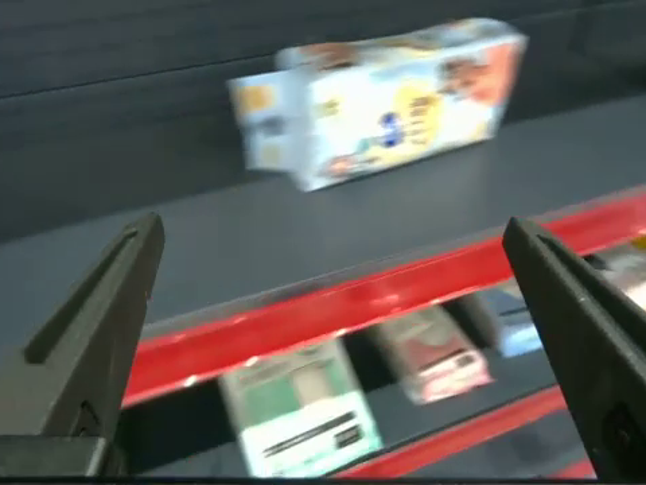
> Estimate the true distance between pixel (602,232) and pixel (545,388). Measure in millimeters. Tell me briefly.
The segment joining pixel (602,232) and pixel (545,388) has a length of 414 millimeters.
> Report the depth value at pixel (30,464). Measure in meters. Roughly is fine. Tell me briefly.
Pixel (30,464) lies at roughly 0.06 meters from the camera.
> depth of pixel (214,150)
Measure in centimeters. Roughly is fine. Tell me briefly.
Pixel (214,150) is at a depth of 46 centimeters.
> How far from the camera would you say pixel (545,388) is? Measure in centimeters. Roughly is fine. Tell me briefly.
Pixel (545,388) is at a depth of 71 centimeters.
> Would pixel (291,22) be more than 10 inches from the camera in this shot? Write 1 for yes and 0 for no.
1
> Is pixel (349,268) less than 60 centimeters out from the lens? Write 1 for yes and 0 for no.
1
